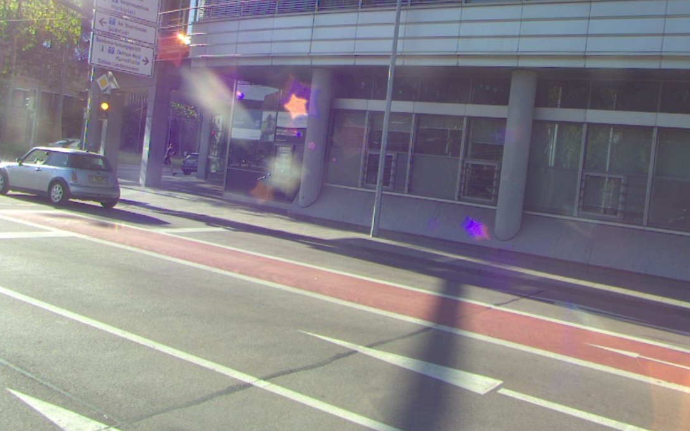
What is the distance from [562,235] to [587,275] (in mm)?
1323

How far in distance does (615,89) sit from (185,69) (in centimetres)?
1572

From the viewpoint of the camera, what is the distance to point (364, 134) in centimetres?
1757

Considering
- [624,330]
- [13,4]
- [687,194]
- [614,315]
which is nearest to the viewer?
[624,330]

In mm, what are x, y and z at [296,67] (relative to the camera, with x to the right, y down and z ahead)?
(-1439, -4193, 18051)

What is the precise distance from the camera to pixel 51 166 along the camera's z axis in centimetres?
1581

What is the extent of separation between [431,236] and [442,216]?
2.24ft

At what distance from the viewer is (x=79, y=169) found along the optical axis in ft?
50.9

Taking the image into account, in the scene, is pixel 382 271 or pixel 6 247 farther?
pixel 382 271

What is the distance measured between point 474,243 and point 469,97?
3.77 metres

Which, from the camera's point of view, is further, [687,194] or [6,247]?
[687,194]

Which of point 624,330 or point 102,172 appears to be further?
point 102,172

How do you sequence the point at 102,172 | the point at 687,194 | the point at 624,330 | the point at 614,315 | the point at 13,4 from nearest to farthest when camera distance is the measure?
1. the point at 624,330
2. the point at 614,315
3. the point at 687,194
4. the point at 102,172
5. the point at 13,4

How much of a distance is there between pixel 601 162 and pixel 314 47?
818cm

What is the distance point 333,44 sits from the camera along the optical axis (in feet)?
55.2

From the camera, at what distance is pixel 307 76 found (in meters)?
19.4

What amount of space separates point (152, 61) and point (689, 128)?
16261 mm

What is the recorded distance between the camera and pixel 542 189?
49.4 feet

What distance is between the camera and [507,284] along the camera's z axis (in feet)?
37.8

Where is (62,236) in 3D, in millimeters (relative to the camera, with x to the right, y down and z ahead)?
(-4723, 328, 10495)

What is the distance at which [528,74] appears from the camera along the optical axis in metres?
14.4

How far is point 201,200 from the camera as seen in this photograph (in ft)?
68.7

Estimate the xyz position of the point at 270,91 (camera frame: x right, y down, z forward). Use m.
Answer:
(-2.56, -4.16, 21.37)
